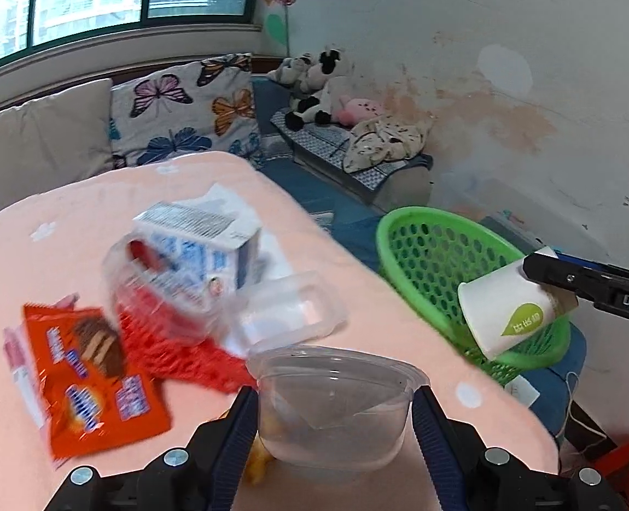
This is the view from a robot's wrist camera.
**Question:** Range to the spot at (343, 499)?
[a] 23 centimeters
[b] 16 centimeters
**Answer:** [b]

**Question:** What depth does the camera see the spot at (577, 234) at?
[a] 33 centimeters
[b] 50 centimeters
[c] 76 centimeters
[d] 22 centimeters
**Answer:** [c]

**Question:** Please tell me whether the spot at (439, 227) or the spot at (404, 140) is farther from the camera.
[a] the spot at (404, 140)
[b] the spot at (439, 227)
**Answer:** [a]

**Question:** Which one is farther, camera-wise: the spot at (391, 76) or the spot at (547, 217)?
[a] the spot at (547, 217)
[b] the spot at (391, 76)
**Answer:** [b]

